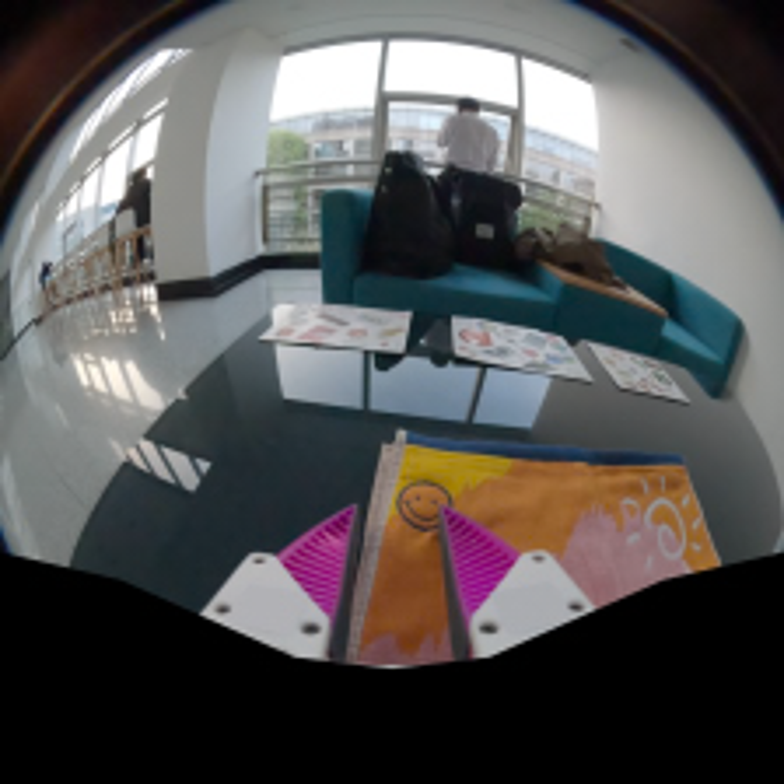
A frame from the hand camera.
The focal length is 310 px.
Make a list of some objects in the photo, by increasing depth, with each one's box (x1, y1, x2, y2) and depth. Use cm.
1. sticker sheet: [588, 343, 690, 402]; 40.7 cm
2. sticker sheet: [452, 318, 592, 382]; 42.2 cm
3. sticker sheet: [259, 304, 410, 354]; 45.1 cm
4. black backpack: [364, 150, 455, 280]; 75.9 cm
5. brown bag: [539, 224, 626, 290]; 77.1 cm
6. teal sofa: [322, 189, 742, 396]; 79.5 cm
7. black backpack: [444, 168, 522, 270]; 101.9 cm

